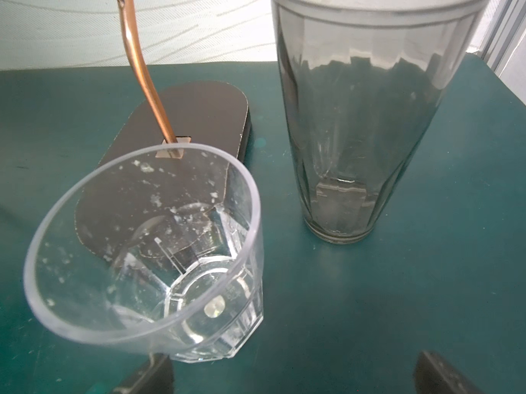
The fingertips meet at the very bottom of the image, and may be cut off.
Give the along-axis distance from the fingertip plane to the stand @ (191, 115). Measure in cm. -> Roughly 21.8 cm
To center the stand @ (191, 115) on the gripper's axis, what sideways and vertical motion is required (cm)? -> 10.1 cm left and 6.5 cm up
